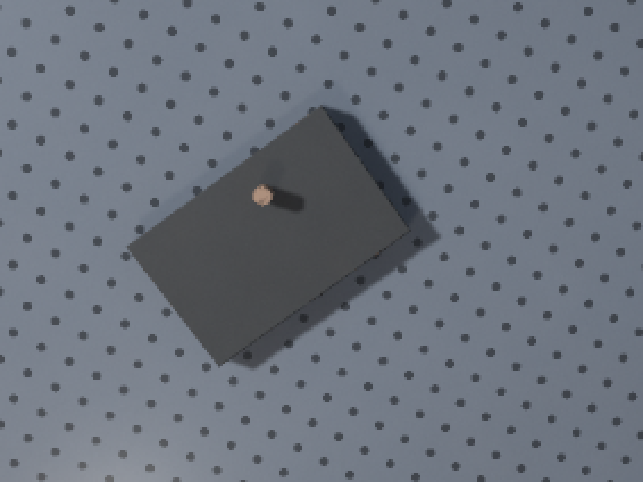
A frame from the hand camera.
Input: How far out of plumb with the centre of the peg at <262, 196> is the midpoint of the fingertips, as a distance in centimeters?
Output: 4 centimeters
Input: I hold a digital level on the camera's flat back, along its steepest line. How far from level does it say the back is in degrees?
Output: 9 degrees
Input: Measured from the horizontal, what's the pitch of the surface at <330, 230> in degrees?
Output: 0 degrees
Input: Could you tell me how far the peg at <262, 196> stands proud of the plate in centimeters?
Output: 1 centimeter
